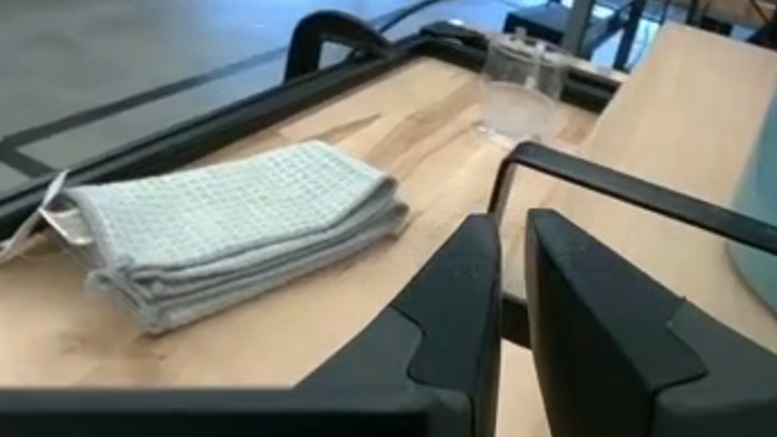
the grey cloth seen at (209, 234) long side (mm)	177
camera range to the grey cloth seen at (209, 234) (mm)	388
